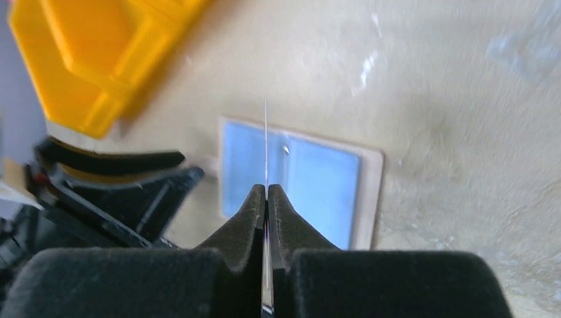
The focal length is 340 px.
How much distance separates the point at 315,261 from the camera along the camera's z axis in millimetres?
33

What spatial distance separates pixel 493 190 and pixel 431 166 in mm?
34

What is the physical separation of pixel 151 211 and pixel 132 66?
0.14m

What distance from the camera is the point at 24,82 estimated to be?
64.1 centimetres

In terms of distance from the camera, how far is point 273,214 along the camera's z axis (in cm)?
10.4

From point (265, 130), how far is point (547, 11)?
190 millimetres

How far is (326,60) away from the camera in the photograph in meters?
0.23

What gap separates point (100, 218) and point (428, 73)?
24.6 centimetres

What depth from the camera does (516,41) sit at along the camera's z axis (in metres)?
0.17

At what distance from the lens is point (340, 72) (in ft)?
0.74

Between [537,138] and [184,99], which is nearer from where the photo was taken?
[537,138]

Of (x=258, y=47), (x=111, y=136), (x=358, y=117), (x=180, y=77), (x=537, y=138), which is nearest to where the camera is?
(x=537, y=138)

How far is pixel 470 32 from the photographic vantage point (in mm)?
176

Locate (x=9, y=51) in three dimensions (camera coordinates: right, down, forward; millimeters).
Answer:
(-517, -205, 613)

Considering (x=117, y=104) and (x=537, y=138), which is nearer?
(x=537, y=138)

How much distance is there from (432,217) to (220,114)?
0.654 ft

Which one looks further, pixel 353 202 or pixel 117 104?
pixel 117 104

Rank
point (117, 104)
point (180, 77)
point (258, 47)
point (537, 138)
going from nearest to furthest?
point (537, 138) < point (258, 47) < point (180, 77) < point (117, 104)

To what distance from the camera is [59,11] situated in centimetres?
32.2

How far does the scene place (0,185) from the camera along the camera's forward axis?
20.9 centimetres

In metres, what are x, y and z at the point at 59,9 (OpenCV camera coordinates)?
(-0.221, -0.149, 0.323)

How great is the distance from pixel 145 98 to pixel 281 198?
323 millimetres

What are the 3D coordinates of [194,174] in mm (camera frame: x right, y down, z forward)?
(-79, 14, 303)
